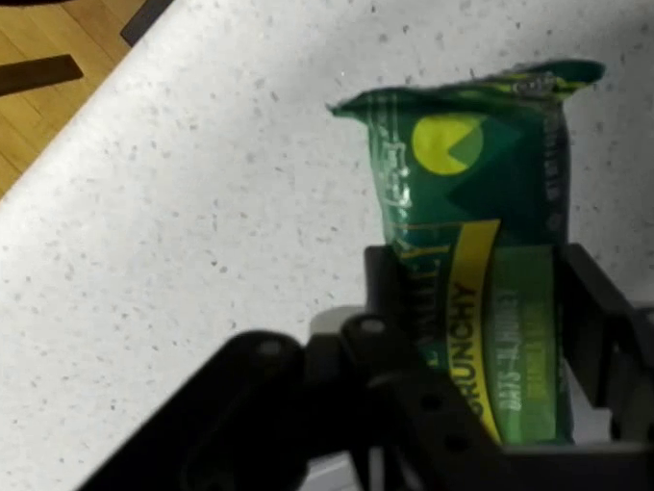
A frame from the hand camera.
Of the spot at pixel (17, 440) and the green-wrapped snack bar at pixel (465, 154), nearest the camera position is the green-wrapped snack bar at pixel (465, 154).
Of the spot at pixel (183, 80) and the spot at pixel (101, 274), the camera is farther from the spot at pixel (101, 274).
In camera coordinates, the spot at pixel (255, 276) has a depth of 270 millimeters.
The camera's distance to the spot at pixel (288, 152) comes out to 248 millimeters.
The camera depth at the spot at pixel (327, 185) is 249 millimeters.
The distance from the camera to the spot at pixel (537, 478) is 90 millimeters.
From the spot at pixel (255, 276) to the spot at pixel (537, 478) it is 189 millimeters.
